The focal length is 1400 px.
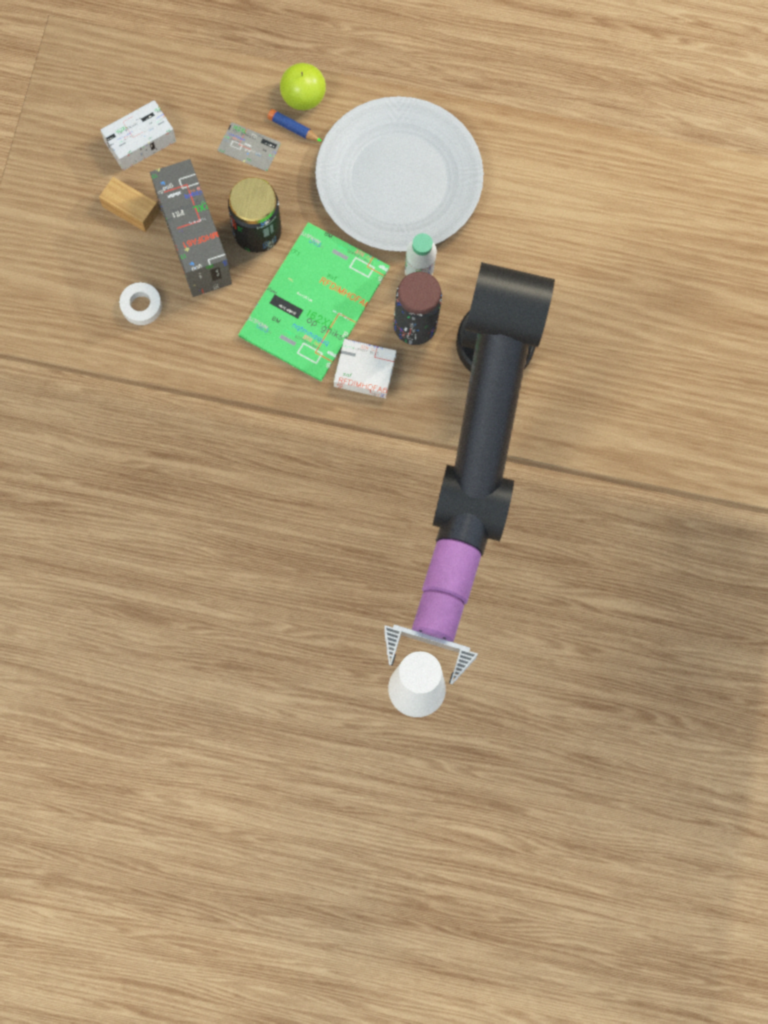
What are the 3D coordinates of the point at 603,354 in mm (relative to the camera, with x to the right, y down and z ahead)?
(334, -240, 2136)

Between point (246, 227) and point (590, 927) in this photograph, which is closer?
point (246, 227)

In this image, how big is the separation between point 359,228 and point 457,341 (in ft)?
0.779

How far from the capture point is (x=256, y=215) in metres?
2.047

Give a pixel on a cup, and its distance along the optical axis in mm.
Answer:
[417,685], 1857 mm

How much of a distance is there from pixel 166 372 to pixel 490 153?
2.016ft

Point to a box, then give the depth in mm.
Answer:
(191, 227), 2060 mm

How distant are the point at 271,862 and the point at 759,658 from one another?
1.020m

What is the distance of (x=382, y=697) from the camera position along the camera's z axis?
2.706 meters

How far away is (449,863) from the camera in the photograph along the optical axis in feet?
8.662

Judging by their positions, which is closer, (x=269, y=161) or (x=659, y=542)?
(x=269, y=161)

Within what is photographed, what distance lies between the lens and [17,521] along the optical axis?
9.068ft

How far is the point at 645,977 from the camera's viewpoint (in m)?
2.604

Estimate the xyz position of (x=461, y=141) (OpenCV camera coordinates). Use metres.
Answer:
(0.121, -0.578, 2.190)

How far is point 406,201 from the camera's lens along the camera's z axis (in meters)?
2.180

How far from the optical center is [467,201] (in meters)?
2.167

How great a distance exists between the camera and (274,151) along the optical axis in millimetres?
2196

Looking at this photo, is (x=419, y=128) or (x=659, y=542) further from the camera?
(x=659, y=542)

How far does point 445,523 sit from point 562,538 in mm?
862
